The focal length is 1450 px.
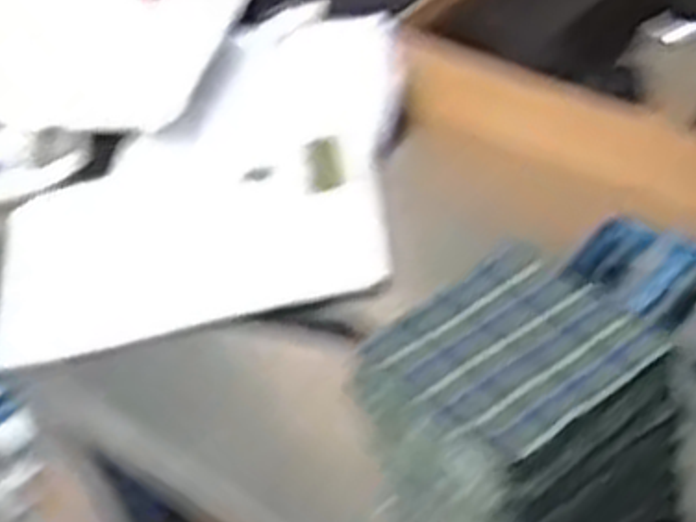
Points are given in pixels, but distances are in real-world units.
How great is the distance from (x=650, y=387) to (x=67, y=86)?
76.3cm

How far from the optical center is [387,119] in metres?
1.304

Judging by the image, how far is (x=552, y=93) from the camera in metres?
1.190

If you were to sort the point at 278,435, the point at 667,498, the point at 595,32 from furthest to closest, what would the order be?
the point at 595,32 → the point at 278,435 → the point at 667,498

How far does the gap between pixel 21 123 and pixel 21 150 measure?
0.038 metres

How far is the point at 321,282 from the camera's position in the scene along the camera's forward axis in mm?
1180

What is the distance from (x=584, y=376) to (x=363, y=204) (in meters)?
0.460

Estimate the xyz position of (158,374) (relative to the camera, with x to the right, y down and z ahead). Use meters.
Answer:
(-0.144, 0.089, 1.164)

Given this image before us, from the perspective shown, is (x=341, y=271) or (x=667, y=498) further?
(x=341, y=271)

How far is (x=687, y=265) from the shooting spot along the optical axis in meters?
1.065

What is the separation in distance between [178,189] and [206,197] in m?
0.026

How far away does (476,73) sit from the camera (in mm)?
1238

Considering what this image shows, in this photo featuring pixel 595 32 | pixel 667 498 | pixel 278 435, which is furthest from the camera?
pixel 595 32

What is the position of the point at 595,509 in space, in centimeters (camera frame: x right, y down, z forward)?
(14.7, 14.9, 85.5)

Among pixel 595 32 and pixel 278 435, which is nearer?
pixel 278 435

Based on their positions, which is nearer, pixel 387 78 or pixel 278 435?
pixel 278 435

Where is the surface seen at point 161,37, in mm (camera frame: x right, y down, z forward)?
(-163, -201, 1396)

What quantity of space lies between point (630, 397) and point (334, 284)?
40.6cm

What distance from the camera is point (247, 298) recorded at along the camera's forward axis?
1.206m

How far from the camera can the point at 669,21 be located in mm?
1299

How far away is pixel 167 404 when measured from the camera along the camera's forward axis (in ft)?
3.848

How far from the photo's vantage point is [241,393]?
1154 mm

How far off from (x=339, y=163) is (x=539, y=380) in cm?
48.8
